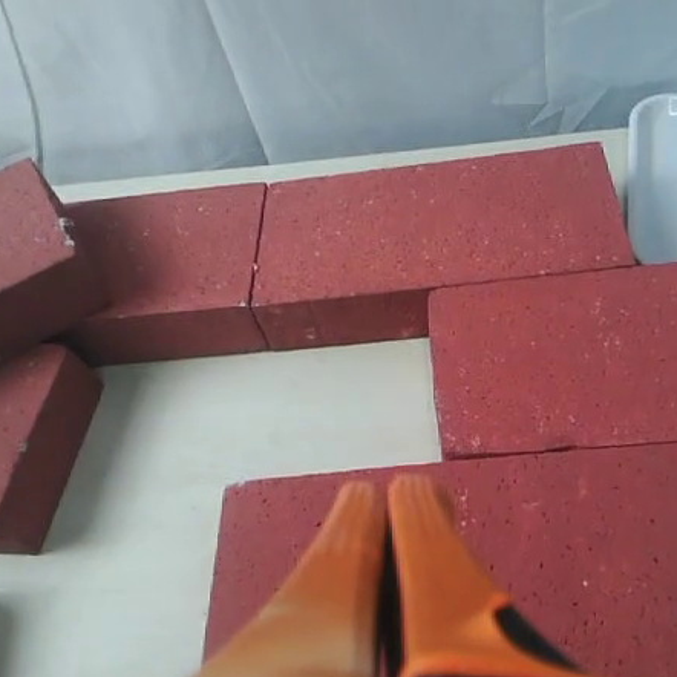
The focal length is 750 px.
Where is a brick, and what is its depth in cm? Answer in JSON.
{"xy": [357, 245], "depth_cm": 49.1}
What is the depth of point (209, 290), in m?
0.484
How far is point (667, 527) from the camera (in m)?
0.348
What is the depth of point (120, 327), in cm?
49.0
